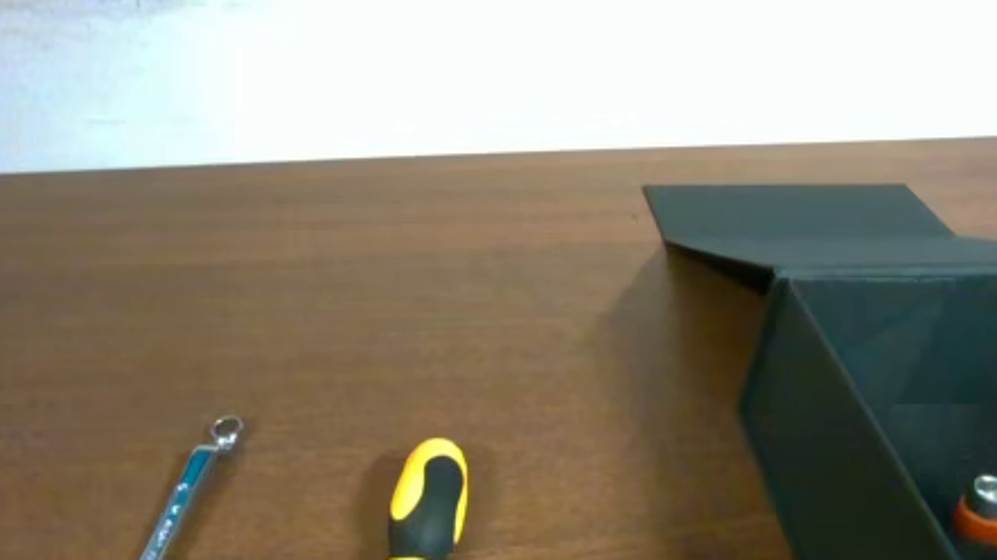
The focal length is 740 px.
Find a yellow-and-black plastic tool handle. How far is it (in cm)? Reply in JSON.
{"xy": [429, 500], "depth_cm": 28.6}
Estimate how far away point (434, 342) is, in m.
0.41
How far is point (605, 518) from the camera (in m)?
0.32
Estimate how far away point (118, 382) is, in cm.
38.0
